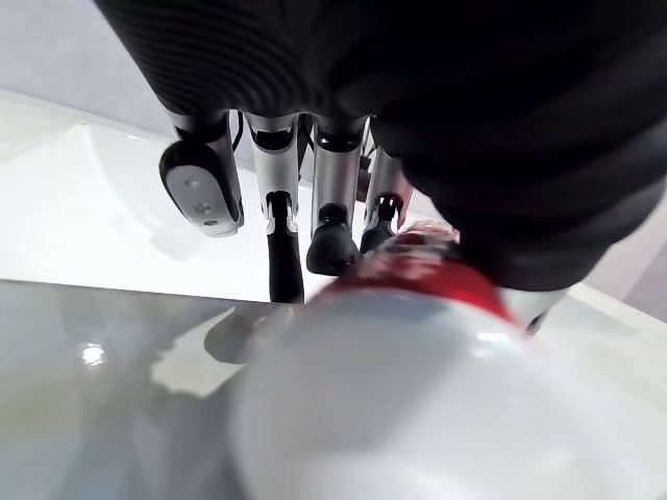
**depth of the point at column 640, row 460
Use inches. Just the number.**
6.9

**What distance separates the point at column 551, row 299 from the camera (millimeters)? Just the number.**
75

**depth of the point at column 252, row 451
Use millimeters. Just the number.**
66

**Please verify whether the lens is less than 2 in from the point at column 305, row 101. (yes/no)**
no

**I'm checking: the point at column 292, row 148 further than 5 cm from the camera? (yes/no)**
yes

